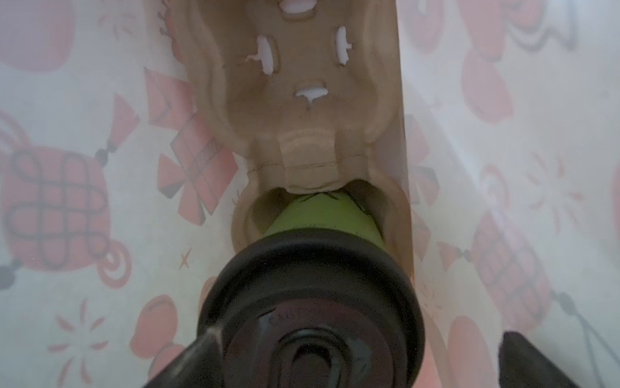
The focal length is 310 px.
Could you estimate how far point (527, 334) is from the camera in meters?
0.086

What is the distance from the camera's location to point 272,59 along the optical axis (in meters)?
0.178

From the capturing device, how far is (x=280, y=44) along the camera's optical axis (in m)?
0.175

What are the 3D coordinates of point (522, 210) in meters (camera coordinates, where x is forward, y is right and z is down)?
(0.081, 0.061, 0.005)

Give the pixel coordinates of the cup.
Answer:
[325,215]

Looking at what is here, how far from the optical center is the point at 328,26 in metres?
0.168

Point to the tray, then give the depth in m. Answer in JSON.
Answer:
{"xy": [294, 41], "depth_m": 0.174}

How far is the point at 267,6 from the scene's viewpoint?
16.7 cm

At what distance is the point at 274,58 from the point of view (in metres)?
0.177

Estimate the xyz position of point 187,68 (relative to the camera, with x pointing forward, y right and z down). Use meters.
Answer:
(0.161, -0.058, -0.058)

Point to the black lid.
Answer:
(316, 307)

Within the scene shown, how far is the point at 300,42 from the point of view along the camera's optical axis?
173 millimetres

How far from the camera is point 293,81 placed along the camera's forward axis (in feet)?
0.589
